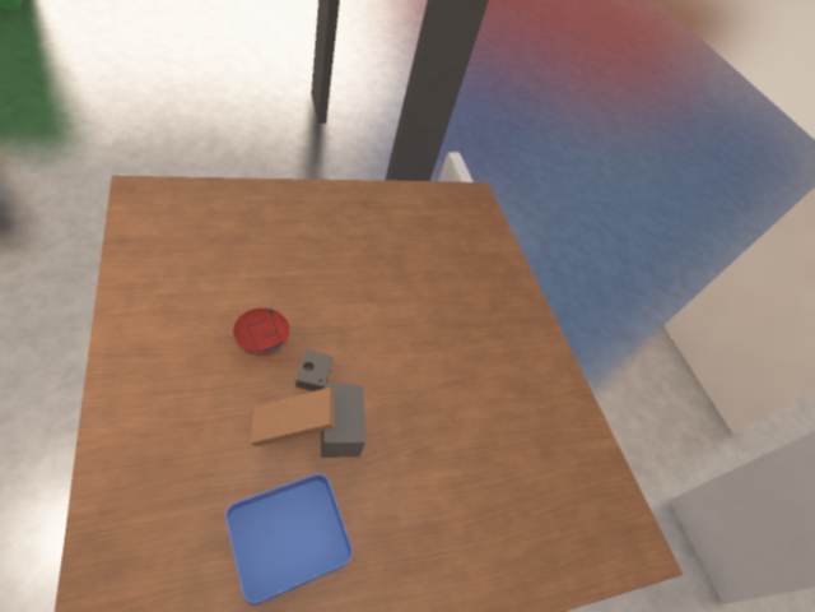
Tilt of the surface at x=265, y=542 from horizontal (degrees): 0 deg
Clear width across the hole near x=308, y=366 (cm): 2.3 cm
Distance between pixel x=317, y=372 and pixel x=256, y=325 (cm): 18.6 cm
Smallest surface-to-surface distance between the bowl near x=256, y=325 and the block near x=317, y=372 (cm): 4.3 cm
